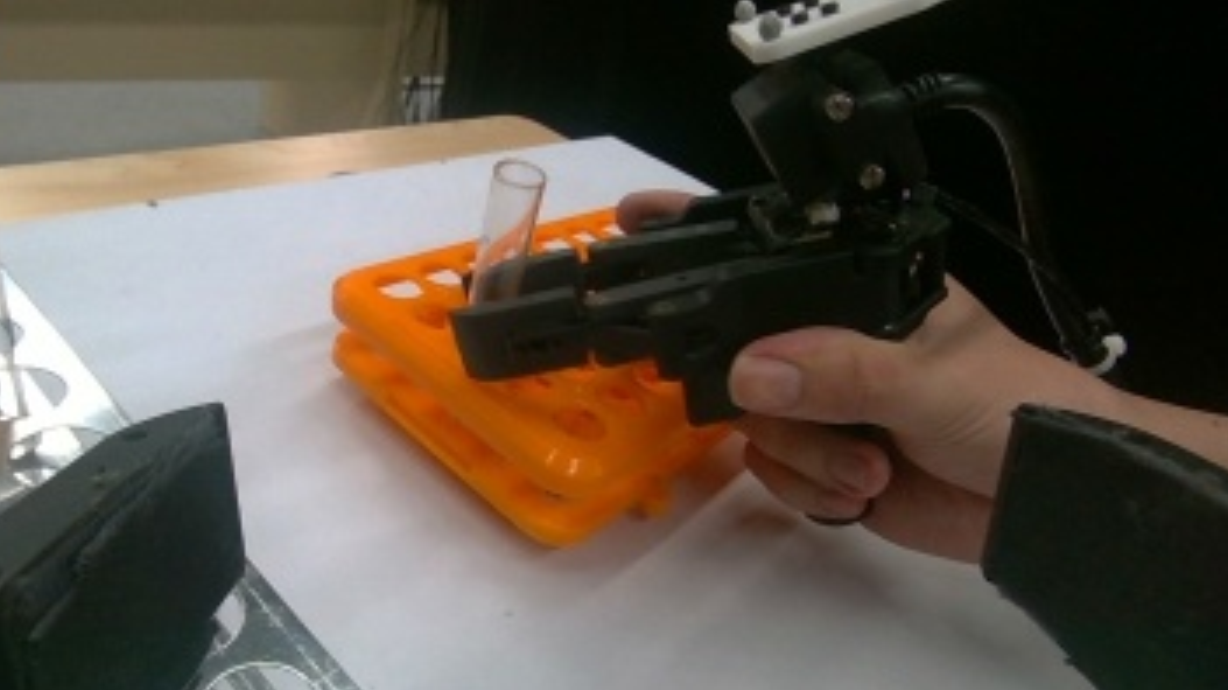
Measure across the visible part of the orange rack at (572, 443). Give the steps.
Real size ~ 13.8 cm
Opposite edges: (366, 268), (663, 508)
Size in pixels = sqrt((663 - 366)**2 + (508 - 268)**2) = 382 px
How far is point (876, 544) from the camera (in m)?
0.305
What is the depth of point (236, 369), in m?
0.295
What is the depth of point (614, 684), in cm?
22.5
